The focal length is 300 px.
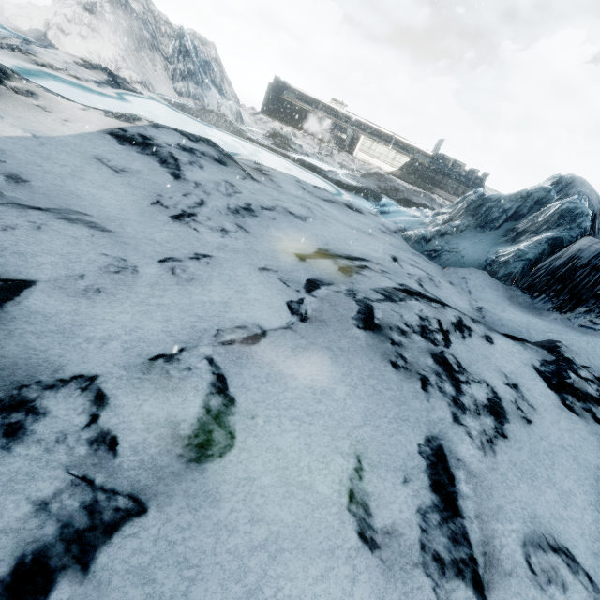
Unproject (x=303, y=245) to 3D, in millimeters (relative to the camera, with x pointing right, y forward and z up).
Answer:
(87, 7910, 1446)

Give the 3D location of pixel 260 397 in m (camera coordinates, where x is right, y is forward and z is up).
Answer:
(-0.42, 3.18, -1.04)

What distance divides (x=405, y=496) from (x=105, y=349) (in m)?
3.19

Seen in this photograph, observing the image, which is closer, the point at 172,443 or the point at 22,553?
the point at 22,553

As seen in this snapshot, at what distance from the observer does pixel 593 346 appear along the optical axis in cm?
737

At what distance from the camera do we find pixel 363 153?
4112 centimetres

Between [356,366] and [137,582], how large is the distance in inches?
123

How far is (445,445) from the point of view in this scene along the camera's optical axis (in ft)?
11.6

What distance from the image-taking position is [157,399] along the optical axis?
8.59ft

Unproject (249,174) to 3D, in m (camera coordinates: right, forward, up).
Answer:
(-1.97, 11.79, 4.92)

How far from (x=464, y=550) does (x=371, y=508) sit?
860 mm

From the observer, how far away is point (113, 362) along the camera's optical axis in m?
2.79

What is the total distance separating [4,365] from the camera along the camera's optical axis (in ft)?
7.61

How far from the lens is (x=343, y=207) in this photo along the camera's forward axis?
13.9 m

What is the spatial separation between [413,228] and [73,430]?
15.4m

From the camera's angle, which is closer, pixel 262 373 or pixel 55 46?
pixel 262 373

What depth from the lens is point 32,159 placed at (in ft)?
19.1

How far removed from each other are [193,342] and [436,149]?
52906 mm

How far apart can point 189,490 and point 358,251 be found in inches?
312

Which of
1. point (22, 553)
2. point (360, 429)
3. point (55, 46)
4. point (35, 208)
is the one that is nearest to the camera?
point (22, 553)

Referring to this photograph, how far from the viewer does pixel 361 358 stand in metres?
4.39

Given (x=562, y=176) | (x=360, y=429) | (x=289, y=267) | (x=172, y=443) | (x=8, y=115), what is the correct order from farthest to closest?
(x=562, y=176) → (x=8, y=115) → (x=289, y=267) → (x=360, y=429) → (x=172, y=443)

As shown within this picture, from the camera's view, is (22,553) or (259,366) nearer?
(22,553)
